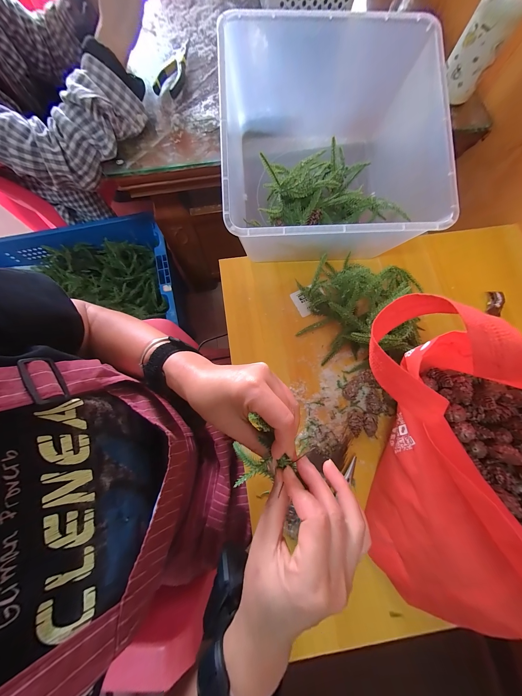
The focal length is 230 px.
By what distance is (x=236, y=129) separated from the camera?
1.339 ft

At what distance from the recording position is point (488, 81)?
479 millimetres

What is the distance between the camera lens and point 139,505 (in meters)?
0.198

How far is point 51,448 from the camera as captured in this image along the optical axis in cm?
17.2

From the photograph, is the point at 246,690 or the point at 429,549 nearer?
the point at 246,690

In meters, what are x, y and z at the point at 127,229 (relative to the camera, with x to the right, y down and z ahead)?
(-0.420, -0.372, 0.713)

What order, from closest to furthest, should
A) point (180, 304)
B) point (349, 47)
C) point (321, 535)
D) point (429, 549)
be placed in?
1. point (321, 535)
2. point (429, 549)
3. point (349, 47)
4. point (180, 304)

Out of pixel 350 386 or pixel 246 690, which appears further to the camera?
pixel 350 386

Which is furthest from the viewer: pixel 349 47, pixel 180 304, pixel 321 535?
pixel 180 304

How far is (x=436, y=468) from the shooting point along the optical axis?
0.249 metres

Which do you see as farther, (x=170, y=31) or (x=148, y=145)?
(x=170, y=31)

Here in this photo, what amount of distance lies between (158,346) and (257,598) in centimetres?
22.3

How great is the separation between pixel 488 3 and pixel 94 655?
0.916 m

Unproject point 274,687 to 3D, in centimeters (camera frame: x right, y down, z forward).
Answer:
(1.0, 24.3, 16.3)

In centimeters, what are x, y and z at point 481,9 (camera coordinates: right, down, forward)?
(36.5, -56.0, 37.6)

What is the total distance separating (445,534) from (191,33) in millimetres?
1030

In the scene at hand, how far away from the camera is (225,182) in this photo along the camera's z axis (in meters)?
0.286

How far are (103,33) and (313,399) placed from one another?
73.2 cm

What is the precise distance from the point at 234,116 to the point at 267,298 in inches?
12.62

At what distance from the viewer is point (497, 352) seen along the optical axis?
0.130 m

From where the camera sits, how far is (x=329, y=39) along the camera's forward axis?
0.326m

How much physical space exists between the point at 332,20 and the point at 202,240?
0.465m

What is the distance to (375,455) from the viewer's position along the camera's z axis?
35.0 centimetres
